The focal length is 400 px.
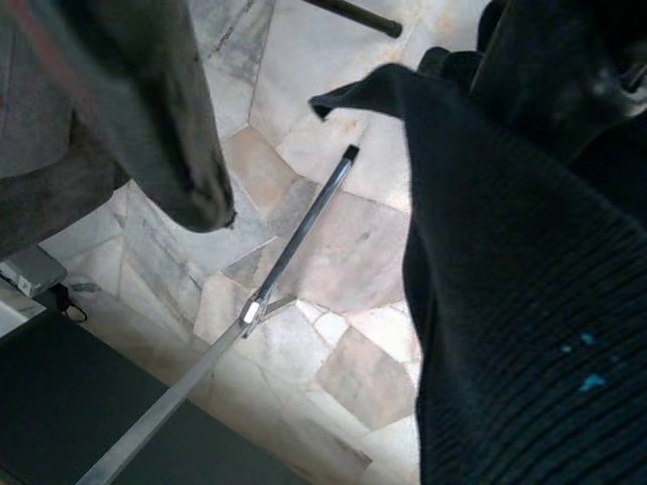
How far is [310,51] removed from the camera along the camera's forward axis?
0.704m

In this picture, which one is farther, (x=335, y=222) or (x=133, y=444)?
(x=335, y=222)

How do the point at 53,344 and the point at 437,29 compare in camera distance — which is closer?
the point at 437,29

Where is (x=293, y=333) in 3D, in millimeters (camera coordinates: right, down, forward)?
(-74, 220, 1000)

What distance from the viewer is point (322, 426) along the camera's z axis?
3.648 ft

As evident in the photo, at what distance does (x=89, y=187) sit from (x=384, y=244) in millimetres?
613

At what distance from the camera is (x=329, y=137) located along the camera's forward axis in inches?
29.82

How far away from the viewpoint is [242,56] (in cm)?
74.0

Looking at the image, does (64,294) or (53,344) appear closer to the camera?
(53,344)

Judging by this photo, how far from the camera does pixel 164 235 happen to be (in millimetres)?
1000

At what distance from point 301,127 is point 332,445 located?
87.6cm

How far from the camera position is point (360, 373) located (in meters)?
0.977

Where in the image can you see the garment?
[525,302]

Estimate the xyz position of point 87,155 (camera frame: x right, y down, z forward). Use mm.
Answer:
(-452, -173, 761)

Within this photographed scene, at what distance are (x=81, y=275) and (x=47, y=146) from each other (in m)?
0.665

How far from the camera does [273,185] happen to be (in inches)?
32.86

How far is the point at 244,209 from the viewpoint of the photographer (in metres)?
0.885

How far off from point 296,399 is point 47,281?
787 mm
